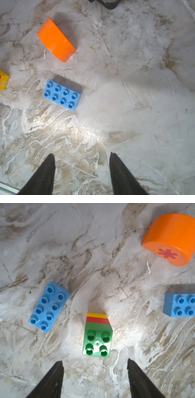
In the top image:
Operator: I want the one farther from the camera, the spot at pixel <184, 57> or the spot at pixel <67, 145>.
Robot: the spot at pixel <67, 145>
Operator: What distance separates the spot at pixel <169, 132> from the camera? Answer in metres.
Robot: approx. 0.207 m
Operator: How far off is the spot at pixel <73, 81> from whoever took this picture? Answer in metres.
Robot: approx. 0.203 m
